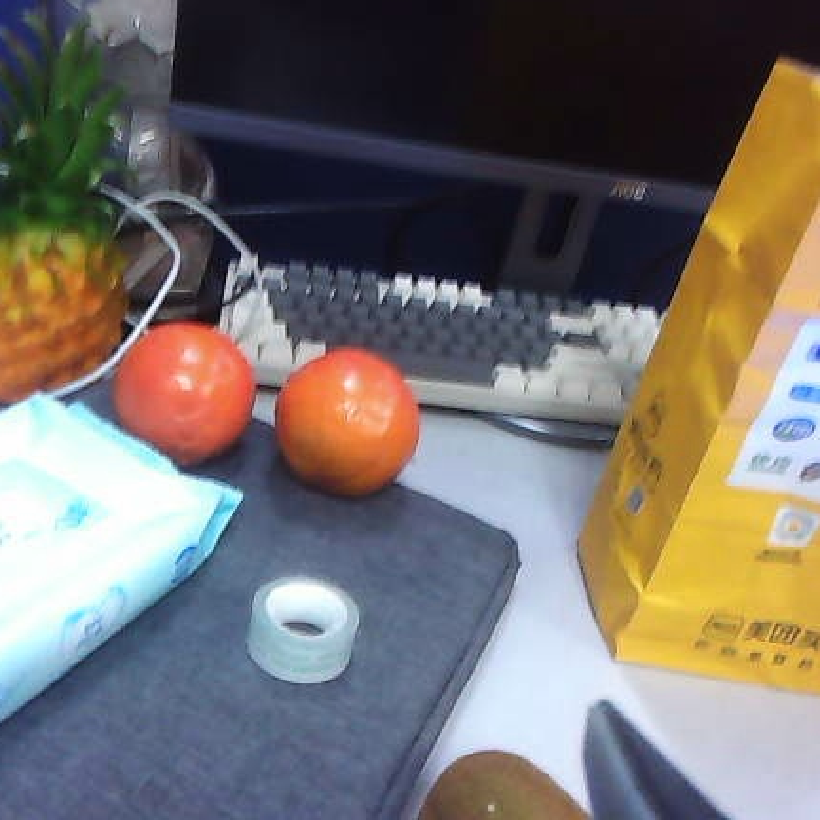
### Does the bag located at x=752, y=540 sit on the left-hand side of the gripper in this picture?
nope

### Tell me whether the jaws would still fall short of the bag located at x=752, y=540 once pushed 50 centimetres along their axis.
nope

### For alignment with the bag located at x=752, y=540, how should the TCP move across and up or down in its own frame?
19.5 centimetres to the right, 17.9 centimetres down

